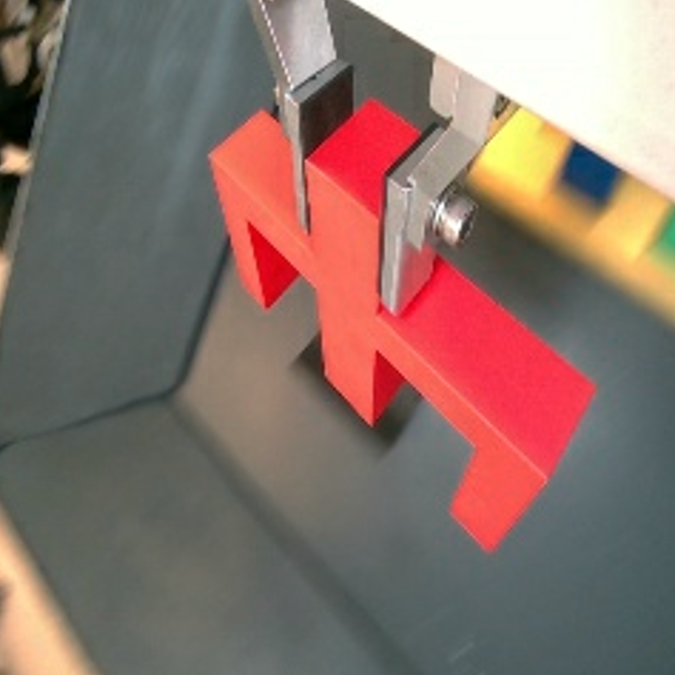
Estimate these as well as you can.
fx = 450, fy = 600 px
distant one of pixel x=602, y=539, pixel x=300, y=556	Pixel x=300, y=556
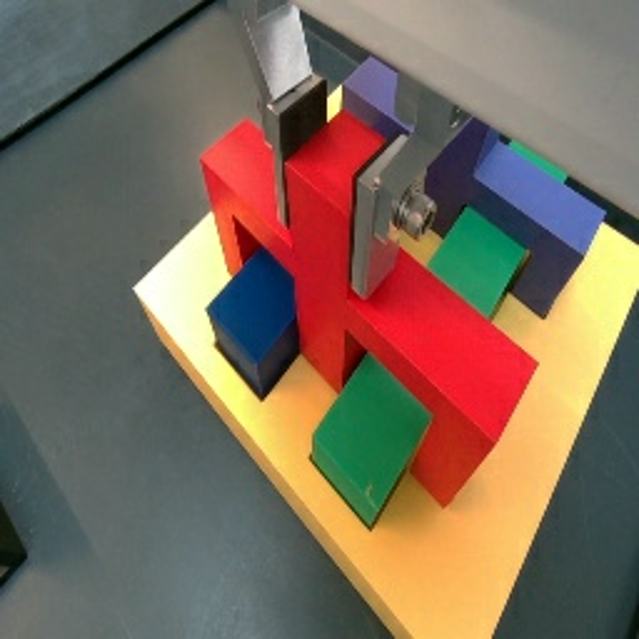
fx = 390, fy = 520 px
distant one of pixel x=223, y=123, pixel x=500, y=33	Pixel x=223, y=123
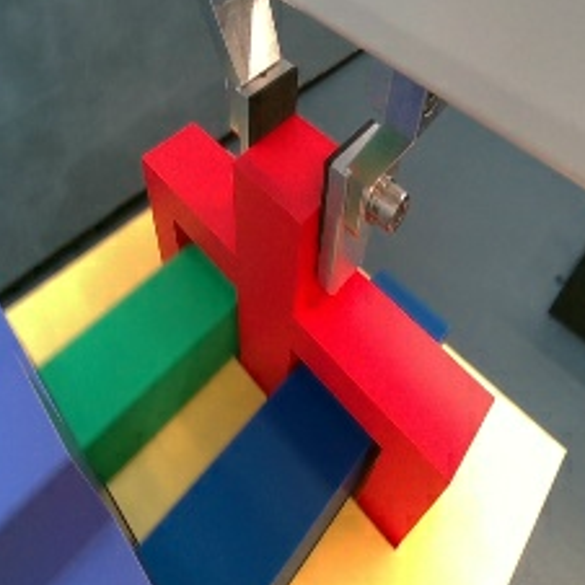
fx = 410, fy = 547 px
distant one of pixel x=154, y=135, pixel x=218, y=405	Pixel x=154, y=135
